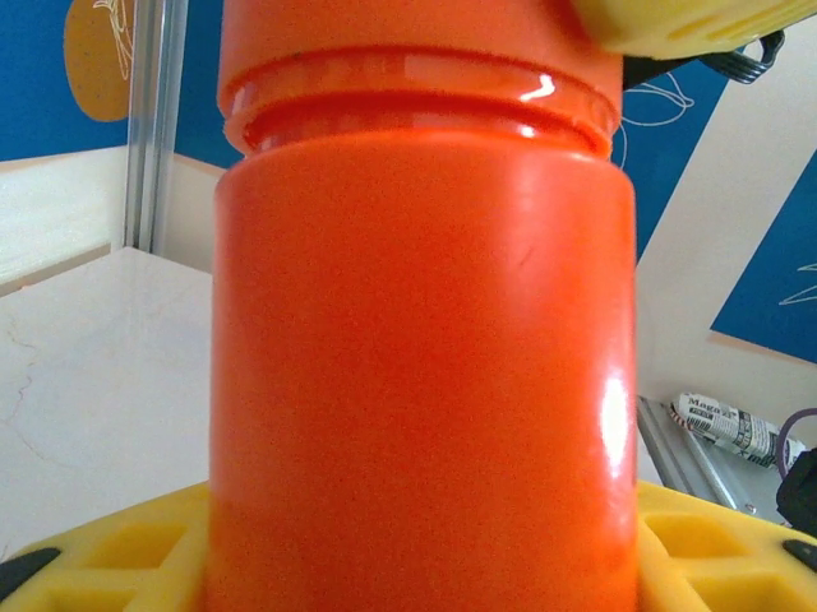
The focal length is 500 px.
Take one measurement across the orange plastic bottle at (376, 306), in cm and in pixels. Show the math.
Real size ≈ 5.1 cm
Opposite edges: (213, 306), (633, 306)
Apparent size = 633 - 213 = 420 px
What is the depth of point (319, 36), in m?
0.05
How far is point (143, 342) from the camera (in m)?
0.49
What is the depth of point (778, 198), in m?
0.58
